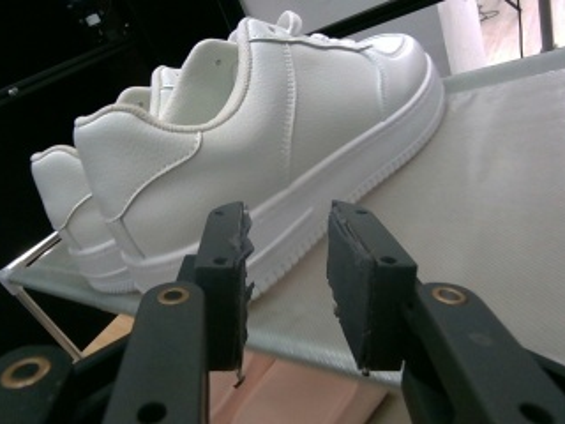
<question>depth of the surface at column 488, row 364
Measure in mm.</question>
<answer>56 mm</answer>
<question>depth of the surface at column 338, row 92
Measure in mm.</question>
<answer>201 mm</answer>
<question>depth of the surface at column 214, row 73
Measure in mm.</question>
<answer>221 mm</answer>
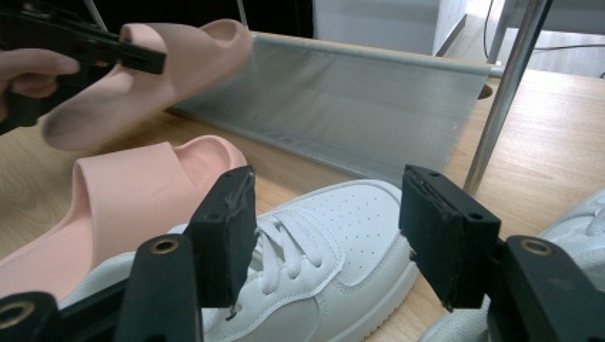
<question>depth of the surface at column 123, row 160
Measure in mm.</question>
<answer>249 mm</answer>
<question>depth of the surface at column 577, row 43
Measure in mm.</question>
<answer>1768 mm</answer>
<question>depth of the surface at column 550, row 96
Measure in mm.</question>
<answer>368 mm</answer>
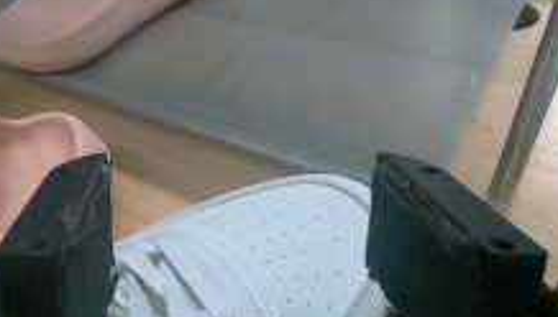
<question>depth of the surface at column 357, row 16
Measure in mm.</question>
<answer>424 mm</answer>
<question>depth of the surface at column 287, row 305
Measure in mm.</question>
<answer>176 mm</answer>
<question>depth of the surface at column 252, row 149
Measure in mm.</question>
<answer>316 mm</answer>
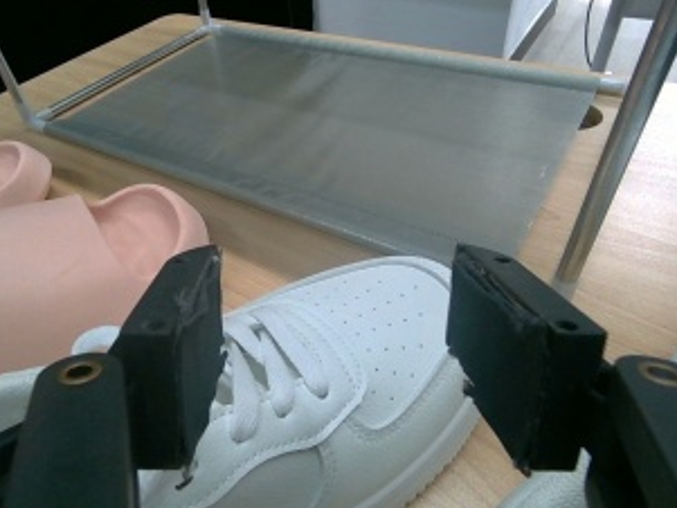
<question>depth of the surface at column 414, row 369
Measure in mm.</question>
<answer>179 mm</answer>
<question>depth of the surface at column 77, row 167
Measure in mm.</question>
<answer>393 mm</answer>
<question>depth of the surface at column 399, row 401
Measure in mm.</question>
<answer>171 mm</answer>
